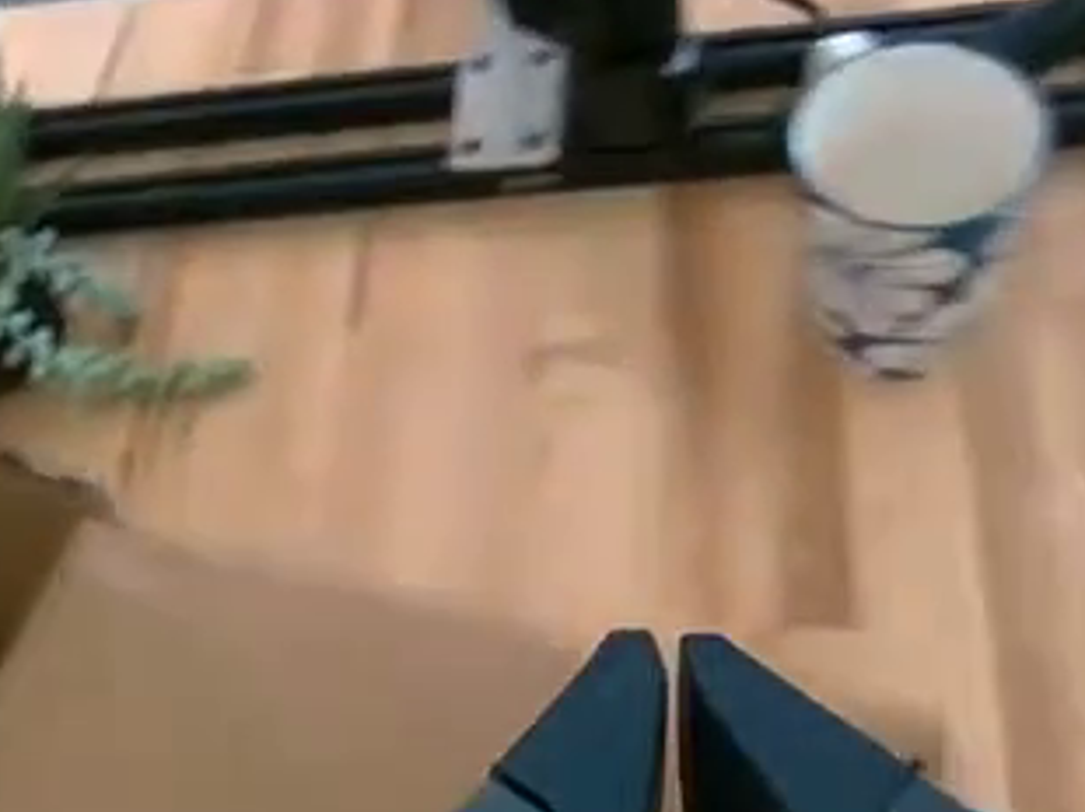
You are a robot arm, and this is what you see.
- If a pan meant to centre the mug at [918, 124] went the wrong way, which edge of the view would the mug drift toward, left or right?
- Right.
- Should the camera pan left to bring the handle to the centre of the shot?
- No.
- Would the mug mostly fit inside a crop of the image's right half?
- Yes.
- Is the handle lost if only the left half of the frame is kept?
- Yes.
